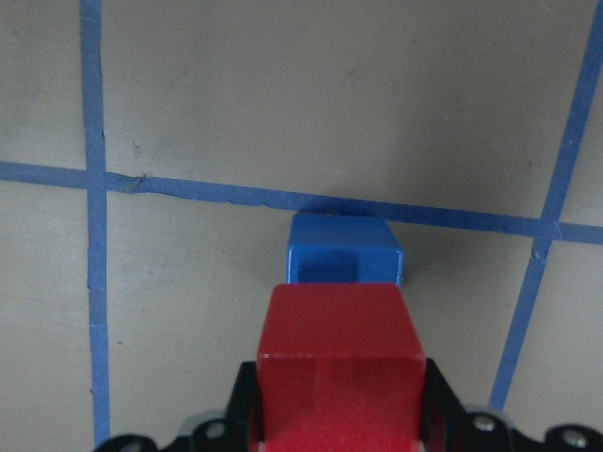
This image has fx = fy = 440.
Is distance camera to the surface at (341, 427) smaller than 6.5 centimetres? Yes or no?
no
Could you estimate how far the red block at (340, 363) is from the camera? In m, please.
approx. 0.126 metres
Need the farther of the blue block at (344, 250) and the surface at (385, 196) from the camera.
the surface at (385, 196)
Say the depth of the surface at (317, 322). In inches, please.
approx. 5.6 inches
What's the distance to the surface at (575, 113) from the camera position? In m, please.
approx. 0.215 metres
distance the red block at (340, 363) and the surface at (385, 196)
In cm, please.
approx. 12.0 centimetres
